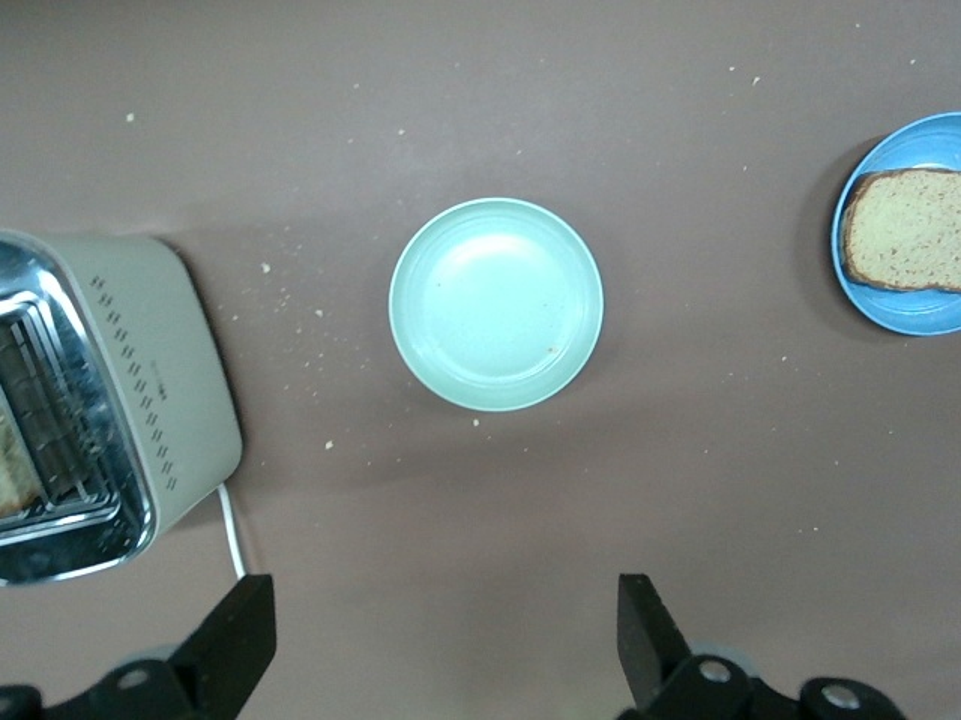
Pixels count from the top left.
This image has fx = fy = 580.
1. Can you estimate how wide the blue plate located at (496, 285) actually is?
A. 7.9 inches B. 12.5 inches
A
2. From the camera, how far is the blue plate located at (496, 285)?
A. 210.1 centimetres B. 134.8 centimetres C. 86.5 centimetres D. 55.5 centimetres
D
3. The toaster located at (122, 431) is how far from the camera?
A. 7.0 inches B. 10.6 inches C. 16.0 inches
C
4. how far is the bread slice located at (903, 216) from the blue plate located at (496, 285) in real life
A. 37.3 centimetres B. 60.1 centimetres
A
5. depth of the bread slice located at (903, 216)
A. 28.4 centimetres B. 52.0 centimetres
B
